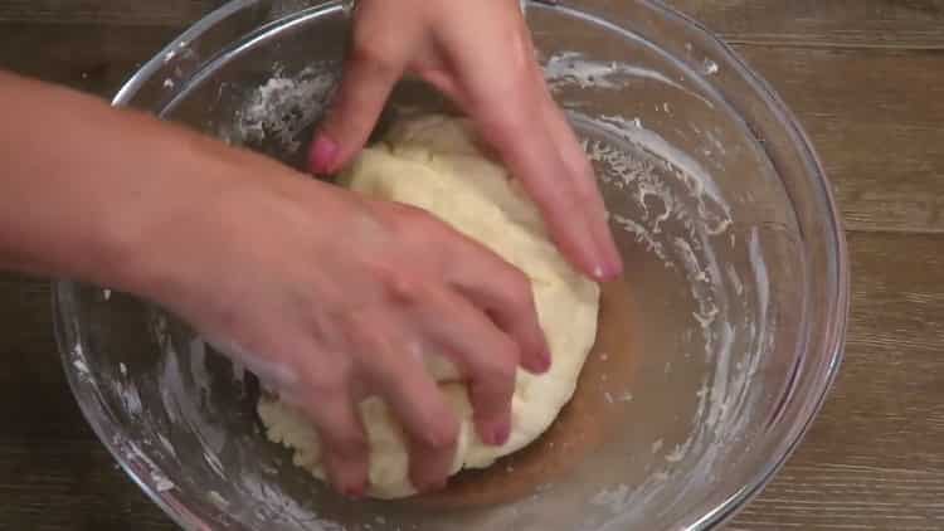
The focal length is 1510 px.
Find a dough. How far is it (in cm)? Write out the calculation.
Pixel: (504, 229)
Endpoints: (409, 493), (466, 123)
Apparent size = sqrt((466 - 409)^2 + (493 - 123)^2) = 374 px
Physical size: about 16.5 cm
Distance = focal length * physical size / apparent size = 1510 * 16.5 / 374 = 66.6 cm
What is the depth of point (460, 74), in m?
0.63
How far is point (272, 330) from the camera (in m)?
0.53
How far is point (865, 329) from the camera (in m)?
0.70
